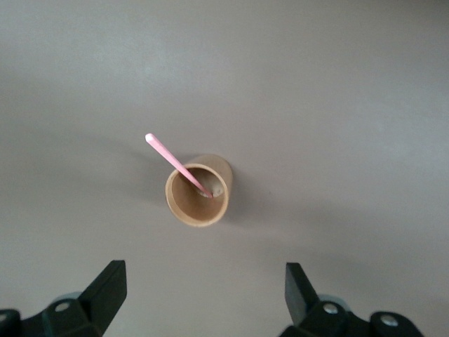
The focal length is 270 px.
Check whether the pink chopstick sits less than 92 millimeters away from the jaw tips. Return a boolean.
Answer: False
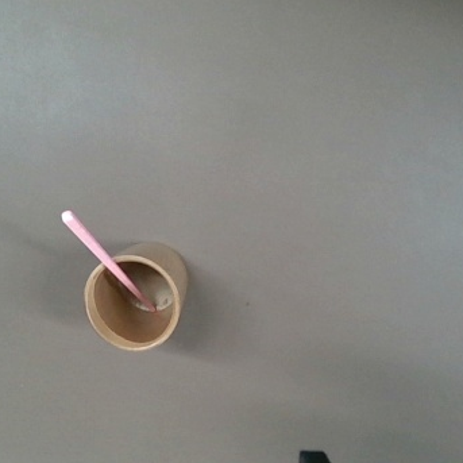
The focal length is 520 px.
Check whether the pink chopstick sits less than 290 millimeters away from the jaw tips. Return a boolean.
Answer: True
